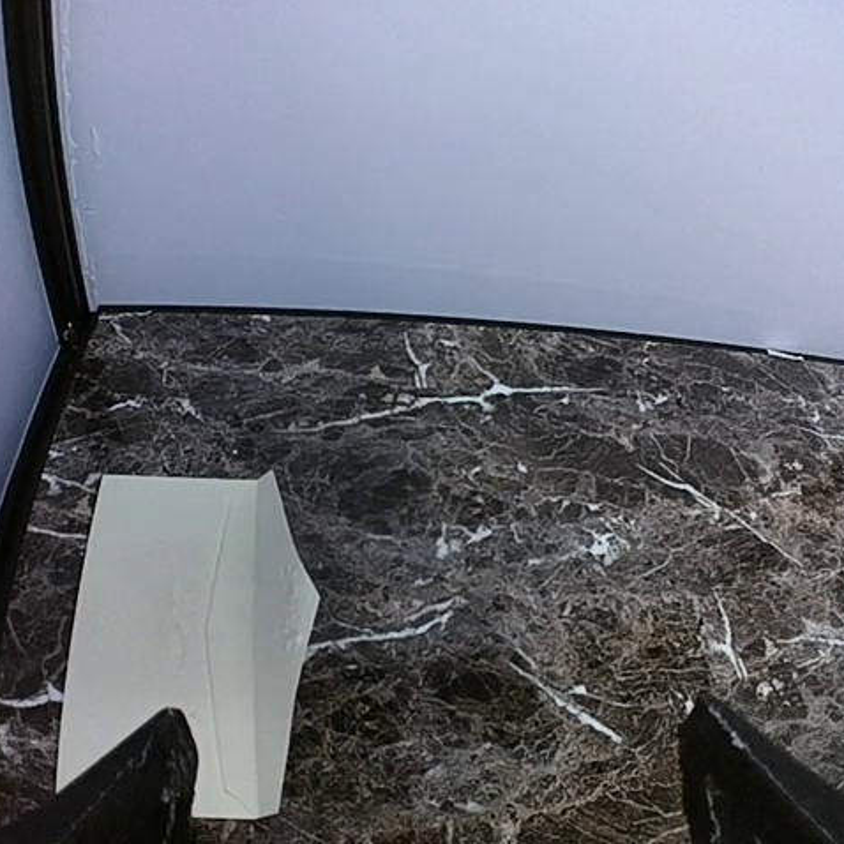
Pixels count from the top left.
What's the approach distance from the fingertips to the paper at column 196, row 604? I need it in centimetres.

around 19.3 centimetres

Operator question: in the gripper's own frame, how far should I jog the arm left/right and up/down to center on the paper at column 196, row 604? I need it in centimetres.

left by 13.8 centimetres, down by 14.3 centimetres

